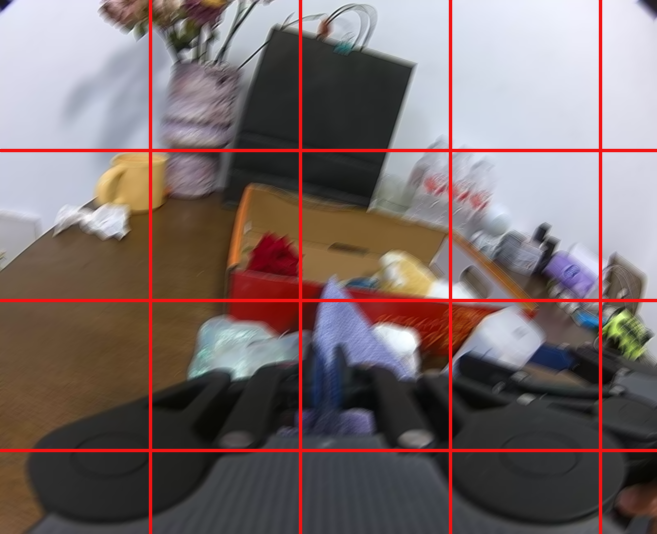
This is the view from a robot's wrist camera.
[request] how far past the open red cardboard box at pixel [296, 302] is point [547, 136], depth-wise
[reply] 38.7cm
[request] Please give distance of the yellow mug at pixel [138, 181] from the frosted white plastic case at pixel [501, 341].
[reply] 47.9cm
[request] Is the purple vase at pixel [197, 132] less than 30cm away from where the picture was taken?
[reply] no
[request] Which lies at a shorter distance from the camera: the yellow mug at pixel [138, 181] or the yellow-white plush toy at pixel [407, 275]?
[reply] the yellow-white plush toy
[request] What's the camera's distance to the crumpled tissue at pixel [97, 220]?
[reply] 32.0cm
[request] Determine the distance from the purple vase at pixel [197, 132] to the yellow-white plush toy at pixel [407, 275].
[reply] 40.0cm
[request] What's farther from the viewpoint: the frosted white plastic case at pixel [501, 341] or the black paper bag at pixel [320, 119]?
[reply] the black paper bag
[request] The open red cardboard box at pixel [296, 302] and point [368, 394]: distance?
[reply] 13.6cm
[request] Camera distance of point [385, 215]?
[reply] 45.2cm
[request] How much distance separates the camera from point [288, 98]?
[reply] 44.3cm
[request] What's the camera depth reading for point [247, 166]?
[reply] 48.5cm
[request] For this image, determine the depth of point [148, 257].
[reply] 31.1cm
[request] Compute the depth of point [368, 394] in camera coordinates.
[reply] 9.4cm
